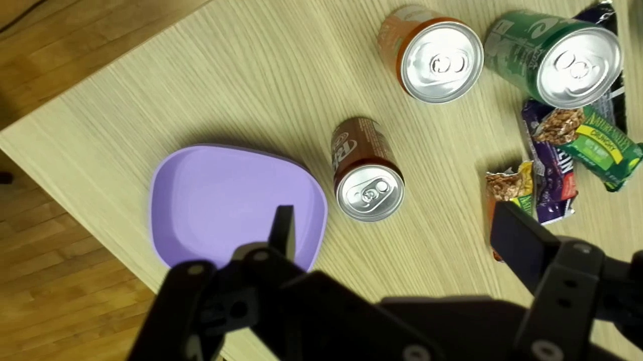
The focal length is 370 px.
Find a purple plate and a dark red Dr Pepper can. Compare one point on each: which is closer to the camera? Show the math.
Purple plate: at (221, 201), depth ~ 41.0 cm
Dark red Dr Pepper can: at (369, 170), depth ~ 27.6 cm
Depths: 27.6 < 41.0
Closer to the camera: dark red Dr Pepper can
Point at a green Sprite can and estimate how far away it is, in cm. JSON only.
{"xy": [552, 58], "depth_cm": 24.2}
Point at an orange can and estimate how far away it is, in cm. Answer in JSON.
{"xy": [434, 54], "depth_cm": 24.0}
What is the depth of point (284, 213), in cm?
14.8
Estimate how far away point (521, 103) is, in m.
0.363
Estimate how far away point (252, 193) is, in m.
0.405
